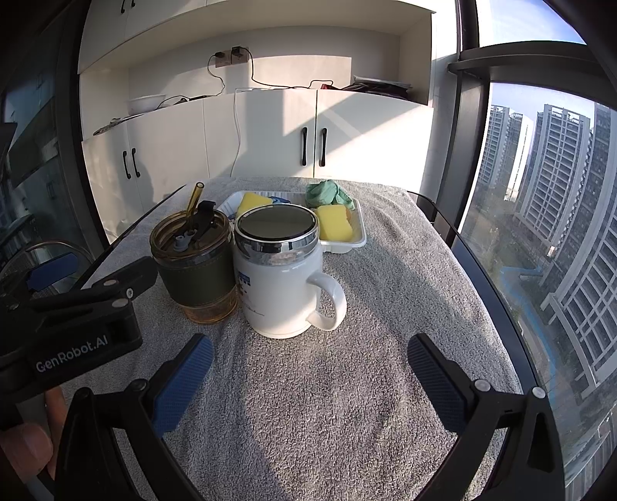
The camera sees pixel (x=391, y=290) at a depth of 0.311 metres.
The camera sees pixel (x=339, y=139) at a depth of 0.675 metres.
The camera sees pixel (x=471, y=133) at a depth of 0.534 metres.
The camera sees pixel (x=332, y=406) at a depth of 0.188 metres.
